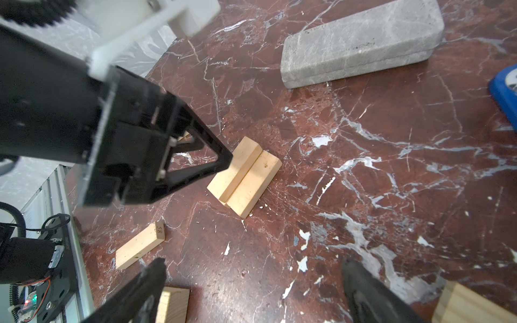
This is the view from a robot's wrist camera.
> In a re-render with exponential distance fog, which would show weaker contrast, the stray pale block near x=243, y=200 or the pale wood block near x=462, y=306?
the stray pale block
> Is it correct to say that the stray pale block near x=243, y=200 sits farther from the camera than the pale wood block near x=462, y=306?
yes
> Does the stray pale block near x=243, y=200 sit sideways between the pale wood block near x=462, y=306 and the image's right edge?
no
> If I nudge the pale wood block near x=462, y=306 horizontally to decrease its separation from the gripper, does it move right or left?
left
